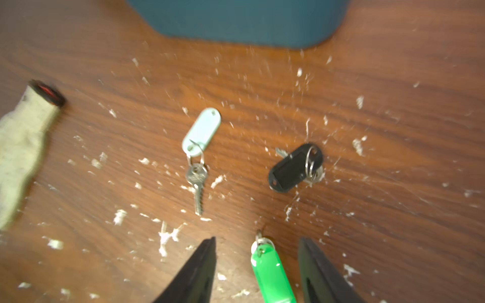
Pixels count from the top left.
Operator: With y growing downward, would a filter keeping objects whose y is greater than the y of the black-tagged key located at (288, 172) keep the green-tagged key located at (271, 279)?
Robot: yes
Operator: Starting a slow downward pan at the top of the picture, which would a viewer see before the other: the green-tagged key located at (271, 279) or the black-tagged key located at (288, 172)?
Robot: the black-tagged key
